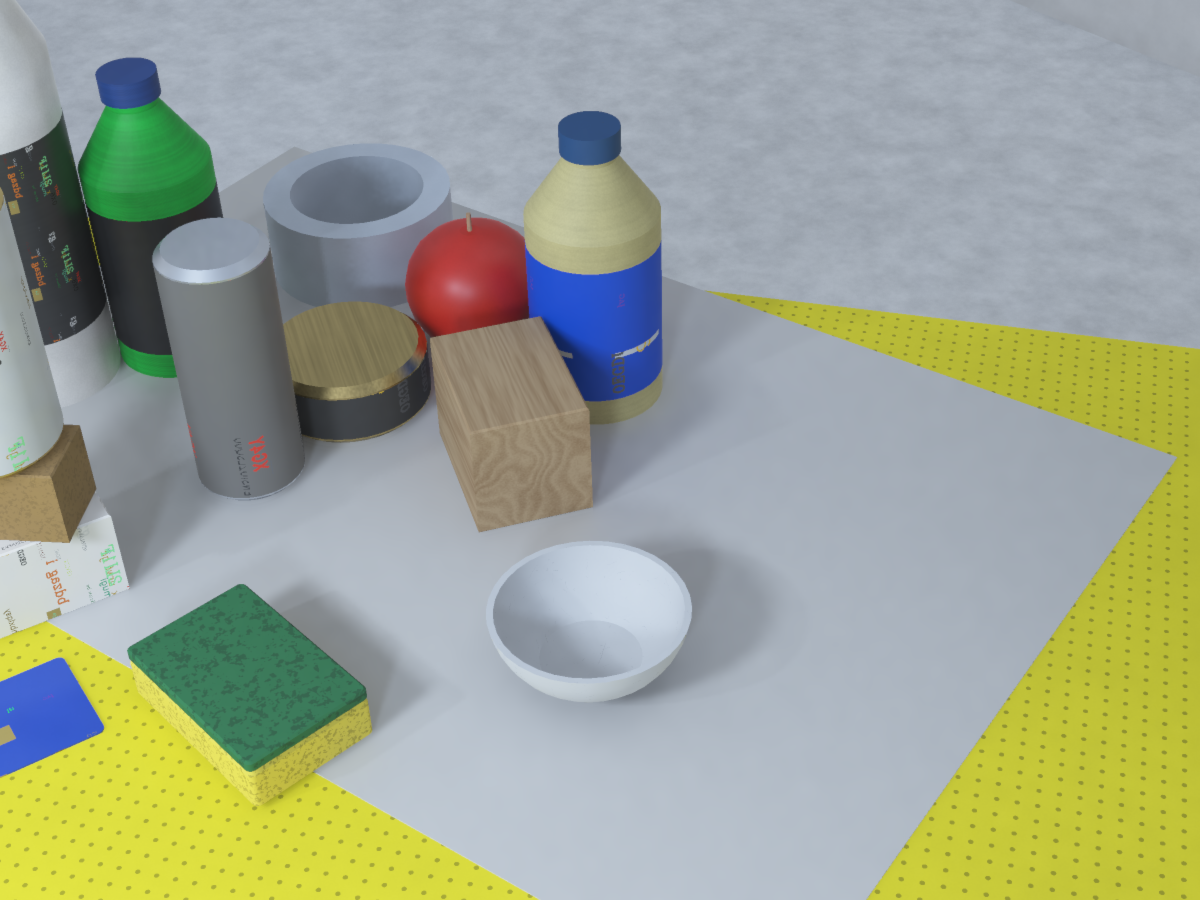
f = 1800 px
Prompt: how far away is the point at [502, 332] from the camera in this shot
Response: Approximately 884mm.

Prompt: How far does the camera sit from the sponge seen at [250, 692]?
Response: About 743mm.

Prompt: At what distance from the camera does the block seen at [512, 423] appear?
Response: Roughly 826mm from the viewpoint.

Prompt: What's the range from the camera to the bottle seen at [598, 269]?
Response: 865mm.

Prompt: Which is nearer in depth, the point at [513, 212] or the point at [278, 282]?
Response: The nearer one is the point at [278, 282].

